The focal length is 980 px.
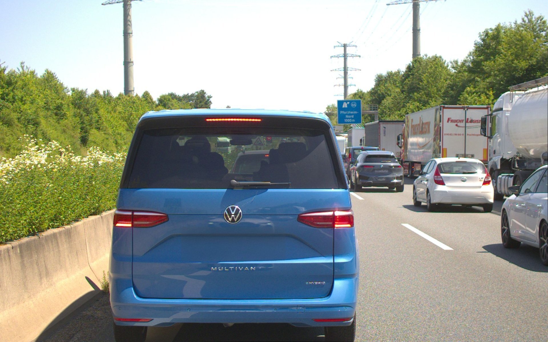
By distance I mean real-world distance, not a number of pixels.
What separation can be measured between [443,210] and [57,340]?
63.6 ft

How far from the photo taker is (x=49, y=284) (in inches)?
338

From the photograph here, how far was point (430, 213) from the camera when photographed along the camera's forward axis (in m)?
25.8

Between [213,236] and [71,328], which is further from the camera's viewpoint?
[71,328]

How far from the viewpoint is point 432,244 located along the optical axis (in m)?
17.1

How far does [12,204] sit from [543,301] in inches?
223

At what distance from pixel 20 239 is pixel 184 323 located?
5.89ft

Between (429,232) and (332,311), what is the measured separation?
13.2 m

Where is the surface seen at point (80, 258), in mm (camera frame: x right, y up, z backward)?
(-1918, -907, -9779)

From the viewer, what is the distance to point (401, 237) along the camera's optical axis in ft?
60.7

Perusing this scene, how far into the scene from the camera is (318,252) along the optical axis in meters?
6.99

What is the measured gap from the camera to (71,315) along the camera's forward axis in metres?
8.77

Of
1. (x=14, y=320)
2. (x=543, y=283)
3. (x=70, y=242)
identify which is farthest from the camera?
(x=543, y=283)

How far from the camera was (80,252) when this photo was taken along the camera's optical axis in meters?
9.88

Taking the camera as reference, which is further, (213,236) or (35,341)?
(35,341)

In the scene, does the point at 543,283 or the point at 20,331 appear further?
the point at 543,283

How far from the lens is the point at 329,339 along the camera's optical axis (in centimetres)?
743

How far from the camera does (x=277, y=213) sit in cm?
695

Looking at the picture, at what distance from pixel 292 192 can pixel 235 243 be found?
547 millimetres

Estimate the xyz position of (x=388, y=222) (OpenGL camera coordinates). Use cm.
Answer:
(268, -126, -2254)

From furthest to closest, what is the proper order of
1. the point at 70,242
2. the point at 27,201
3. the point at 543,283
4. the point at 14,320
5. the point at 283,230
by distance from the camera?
the point at 543,283
the point at 70,242
the point at 27,201
the point at 14,320
the point at 283,230

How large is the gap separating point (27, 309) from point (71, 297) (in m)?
1.24

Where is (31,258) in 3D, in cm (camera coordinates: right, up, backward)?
(-200, -75, -815)
